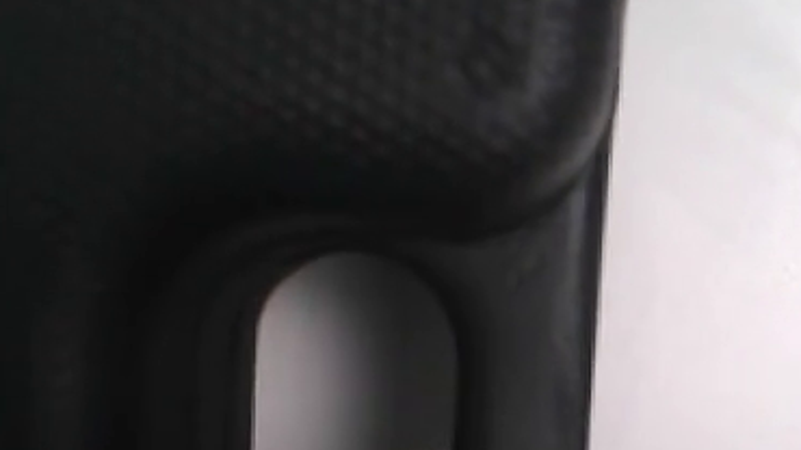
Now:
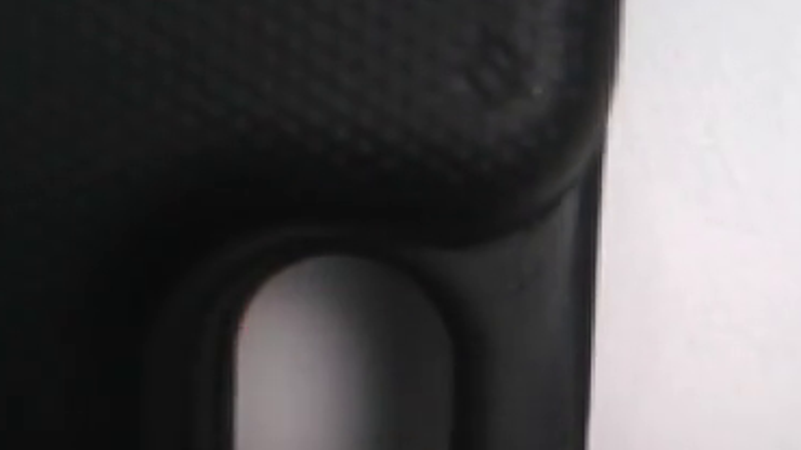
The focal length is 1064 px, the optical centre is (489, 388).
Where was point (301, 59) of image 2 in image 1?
moved
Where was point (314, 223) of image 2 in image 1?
moved
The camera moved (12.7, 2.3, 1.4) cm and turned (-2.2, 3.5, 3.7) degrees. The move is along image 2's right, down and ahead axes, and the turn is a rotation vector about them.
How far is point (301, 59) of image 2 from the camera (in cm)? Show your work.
In image 1: it moved, so can't triangulate
Depth by eye ≈ 8.7 cm
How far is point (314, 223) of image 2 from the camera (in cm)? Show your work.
In image 1: it moved, so can't triangulate
Depth by eye ≈ 9.3 cm
